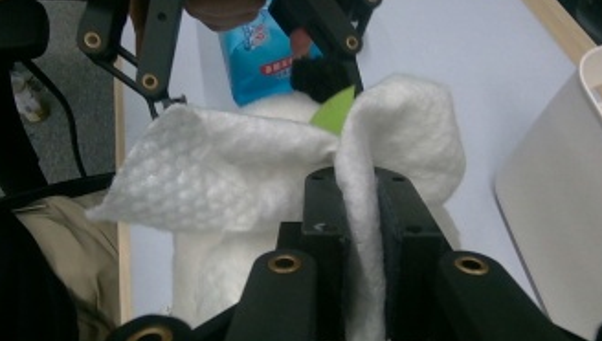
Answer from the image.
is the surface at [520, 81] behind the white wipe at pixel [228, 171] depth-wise yes
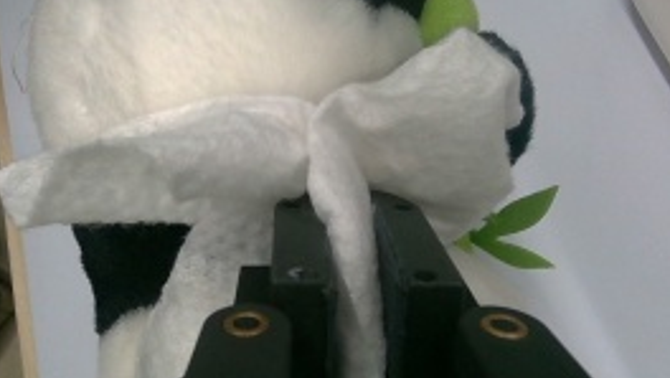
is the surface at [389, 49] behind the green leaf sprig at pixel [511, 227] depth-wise no
